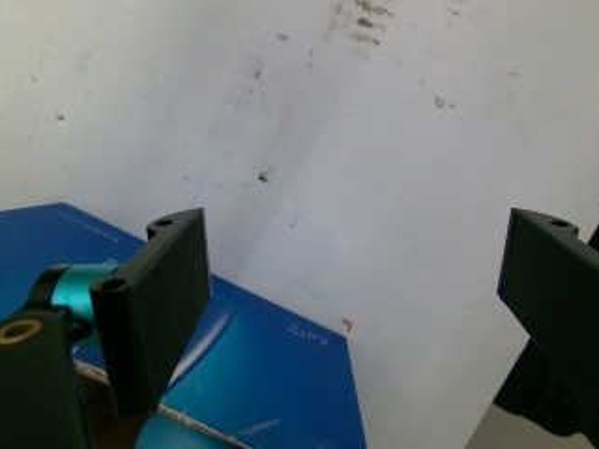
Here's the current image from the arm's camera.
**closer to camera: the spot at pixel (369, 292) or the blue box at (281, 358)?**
blue box at (281, 358)

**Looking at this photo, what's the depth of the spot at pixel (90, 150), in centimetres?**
31.1

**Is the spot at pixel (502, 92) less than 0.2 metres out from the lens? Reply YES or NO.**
NO

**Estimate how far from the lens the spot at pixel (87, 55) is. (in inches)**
11.8

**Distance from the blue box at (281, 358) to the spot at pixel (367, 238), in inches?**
4.6

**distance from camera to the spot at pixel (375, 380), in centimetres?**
33.6

